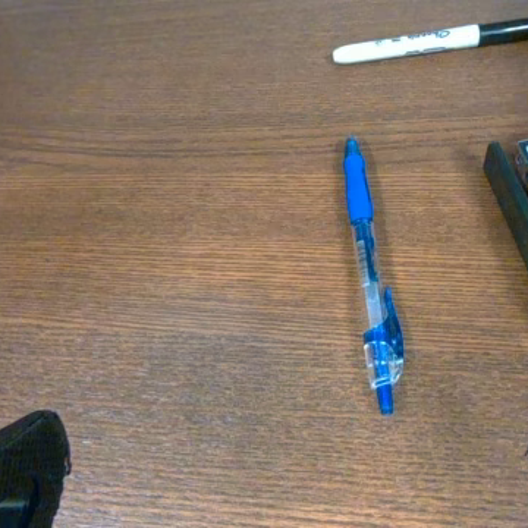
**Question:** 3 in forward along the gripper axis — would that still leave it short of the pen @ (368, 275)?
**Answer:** yes

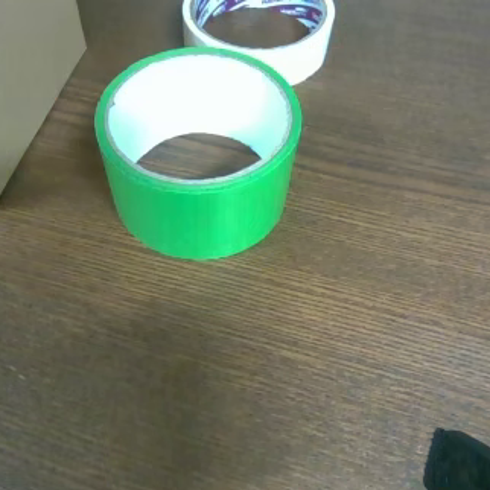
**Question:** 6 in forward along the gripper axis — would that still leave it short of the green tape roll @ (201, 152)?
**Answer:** yes

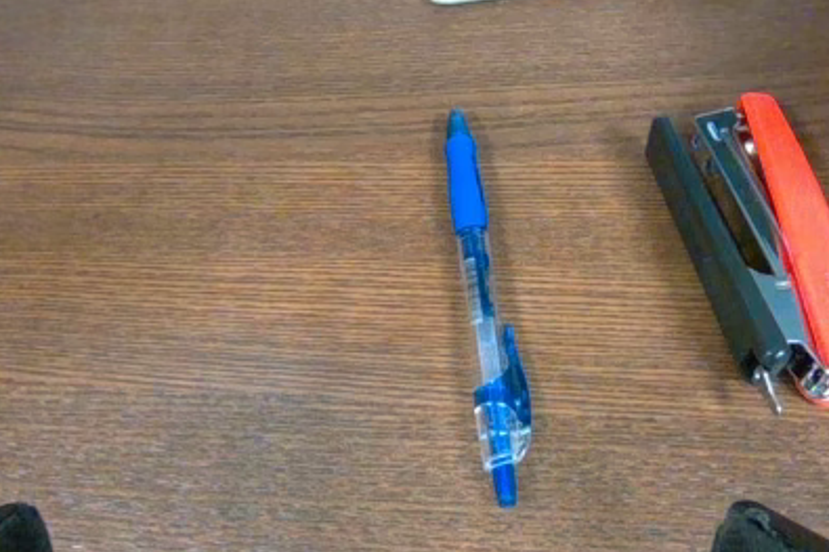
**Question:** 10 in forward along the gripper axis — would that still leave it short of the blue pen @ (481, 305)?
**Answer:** no

